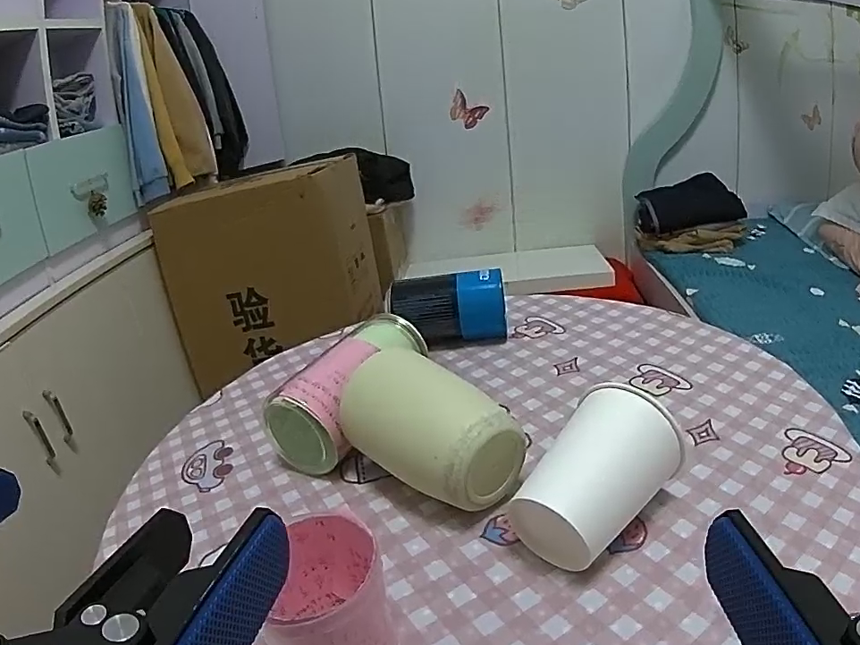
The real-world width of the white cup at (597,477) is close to 0.059 metres.
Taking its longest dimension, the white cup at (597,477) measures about 0.104 metres.
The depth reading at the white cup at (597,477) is 0.267 metres.
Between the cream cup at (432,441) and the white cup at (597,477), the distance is 0.094 metres.
